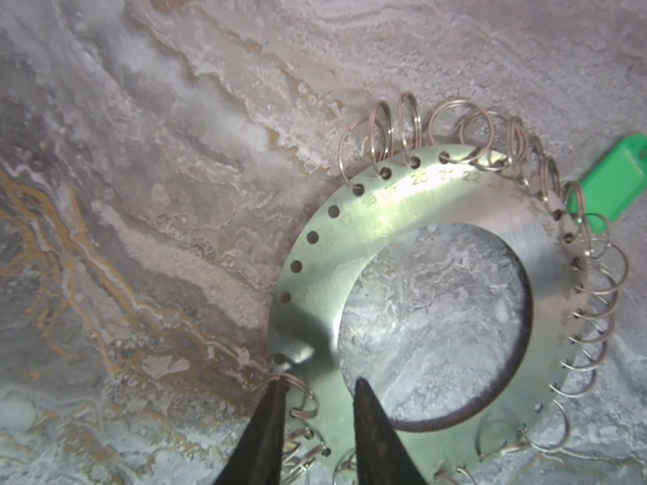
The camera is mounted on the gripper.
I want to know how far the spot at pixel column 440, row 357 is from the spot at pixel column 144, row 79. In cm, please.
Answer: ~15.0 centimetres
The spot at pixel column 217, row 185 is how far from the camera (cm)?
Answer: ~9.4 centimetres
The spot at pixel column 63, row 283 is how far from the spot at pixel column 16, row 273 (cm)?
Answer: ~1.3 centimetres
